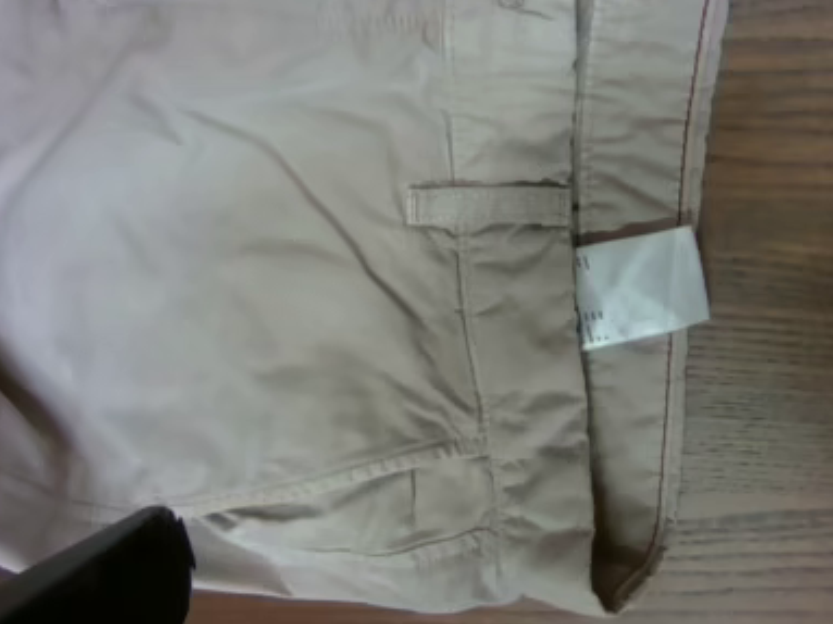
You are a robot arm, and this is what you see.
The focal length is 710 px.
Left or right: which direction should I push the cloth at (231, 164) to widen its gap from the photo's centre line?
left
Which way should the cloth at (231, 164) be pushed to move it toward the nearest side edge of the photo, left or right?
left
